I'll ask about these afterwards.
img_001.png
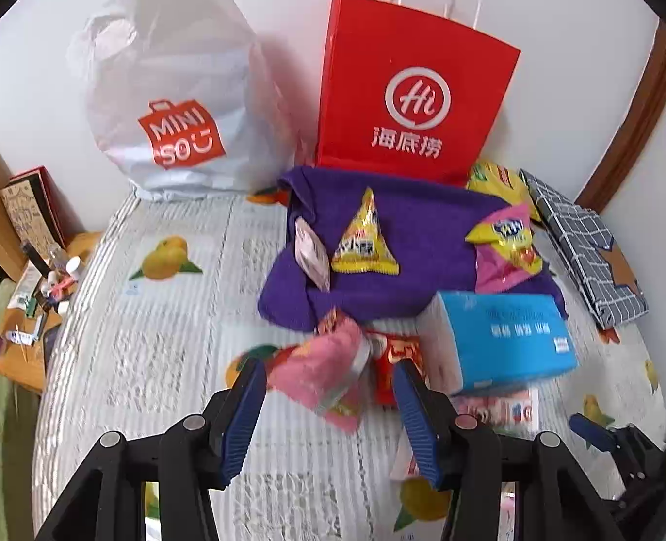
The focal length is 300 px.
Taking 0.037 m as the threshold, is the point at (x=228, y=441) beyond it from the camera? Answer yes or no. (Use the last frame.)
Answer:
Yes
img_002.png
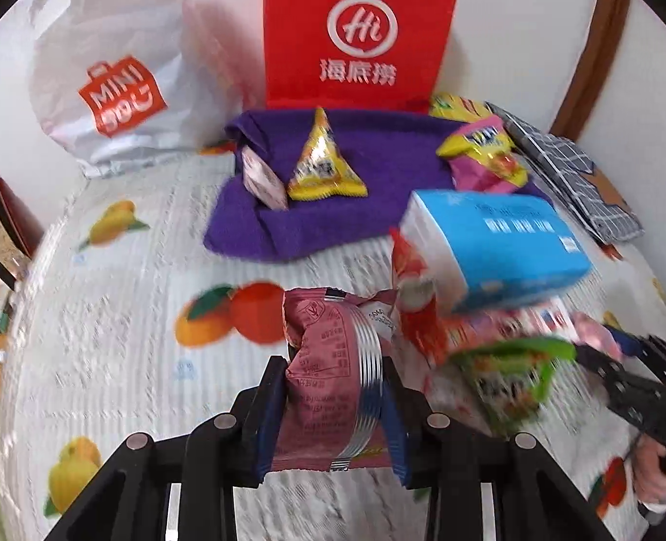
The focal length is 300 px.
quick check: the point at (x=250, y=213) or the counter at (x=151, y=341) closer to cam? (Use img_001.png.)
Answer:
Looks like the counter at (x=151, y=341).
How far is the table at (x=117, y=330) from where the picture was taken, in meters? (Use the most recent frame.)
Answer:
Somewhere near 0.172 m.
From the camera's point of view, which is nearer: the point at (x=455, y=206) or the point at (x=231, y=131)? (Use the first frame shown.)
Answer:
The point at (x=231, y=131) is closest.
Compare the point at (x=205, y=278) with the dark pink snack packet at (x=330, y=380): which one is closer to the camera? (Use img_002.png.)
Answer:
Looks like the dark pink snack packet at (x=330, y=380).
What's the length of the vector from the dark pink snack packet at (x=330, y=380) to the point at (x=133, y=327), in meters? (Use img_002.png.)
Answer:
I'd say 0.159 m.
